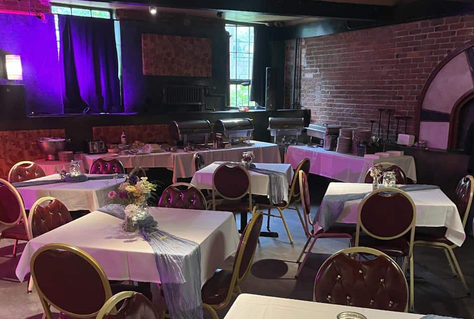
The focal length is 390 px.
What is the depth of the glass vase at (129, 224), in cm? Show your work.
Edges: (130, 216), (130, 232)
True size ≈ 9.4 cm
Size in pixels = 232 − 216 = 16 px
Distance = focal length × true size / size in pixels = 390 × 9.4 / 16 = 229.1 cm
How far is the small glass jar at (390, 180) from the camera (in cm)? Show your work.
Edges: (389, 171), (389, 187)
True size ≈ 12.8 cm
Size in pixels = 187 − 171 = 16 px
Distance = focal length × true size / size in pixels = 390 × 12.8 / 16 = 312.0 cm
